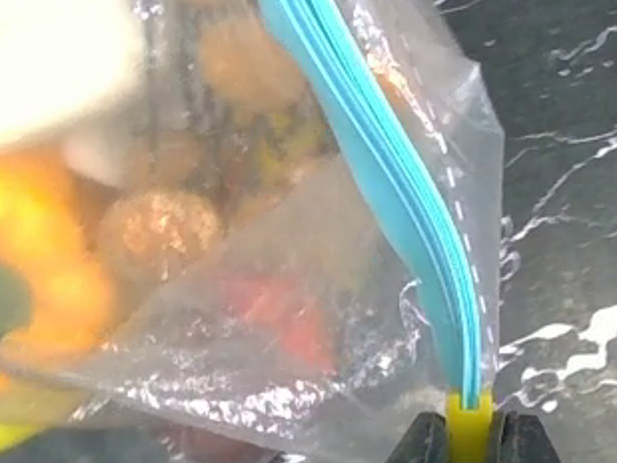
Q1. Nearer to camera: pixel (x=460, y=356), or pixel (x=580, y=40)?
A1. Going with pixel (x=460, y=356).

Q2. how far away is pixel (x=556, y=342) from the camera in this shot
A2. Around 29.9 cm.

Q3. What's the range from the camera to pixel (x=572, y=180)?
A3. I'd say 30.8 cm.

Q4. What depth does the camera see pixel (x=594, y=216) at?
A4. Looks like 30.4 cm.

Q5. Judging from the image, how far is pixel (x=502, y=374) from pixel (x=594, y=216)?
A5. About 6.7 cm apart.

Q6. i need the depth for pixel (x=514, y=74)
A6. Its depth is about 31.9 cm.

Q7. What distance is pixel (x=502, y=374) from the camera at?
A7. I'd say 30.0 cm.

